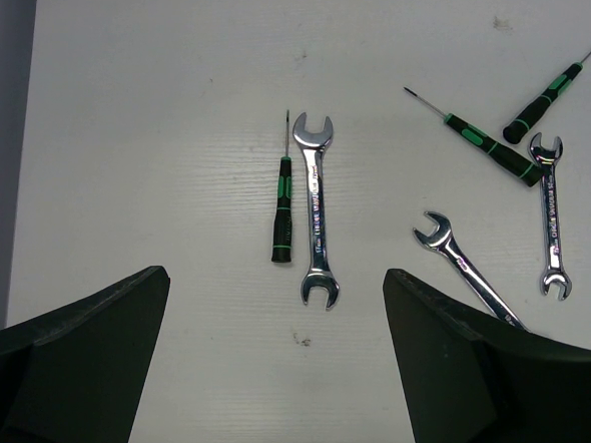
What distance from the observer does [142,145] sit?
37.9 centimetres

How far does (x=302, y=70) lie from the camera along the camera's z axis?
15.09 inches

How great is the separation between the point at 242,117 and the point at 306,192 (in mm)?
96

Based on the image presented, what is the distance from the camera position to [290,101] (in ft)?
1.242

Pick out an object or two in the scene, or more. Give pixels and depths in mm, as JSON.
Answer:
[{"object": "table", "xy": [122, 85], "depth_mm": 392}, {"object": "loose wrench", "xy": [316, 210], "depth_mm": 356}]

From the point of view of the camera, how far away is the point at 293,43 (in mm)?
389

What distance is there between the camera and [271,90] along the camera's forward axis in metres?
0.382

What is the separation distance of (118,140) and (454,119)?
32.0 centimetres

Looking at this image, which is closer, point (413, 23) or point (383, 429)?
point (383, 429)

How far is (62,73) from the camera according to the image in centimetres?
39.8

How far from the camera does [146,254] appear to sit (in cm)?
36.1

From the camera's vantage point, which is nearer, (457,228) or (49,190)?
(457,228)

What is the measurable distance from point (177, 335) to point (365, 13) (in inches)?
14.02

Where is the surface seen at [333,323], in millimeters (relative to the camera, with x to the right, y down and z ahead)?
(33, 89, 341)

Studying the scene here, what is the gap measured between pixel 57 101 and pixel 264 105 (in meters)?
0.213

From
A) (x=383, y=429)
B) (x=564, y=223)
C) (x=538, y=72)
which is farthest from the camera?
(x=538, y=72)

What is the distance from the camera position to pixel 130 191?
0.372 metres

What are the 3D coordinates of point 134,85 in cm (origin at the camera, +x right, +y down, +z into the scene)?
(-16.1, -13.6, 39.1)
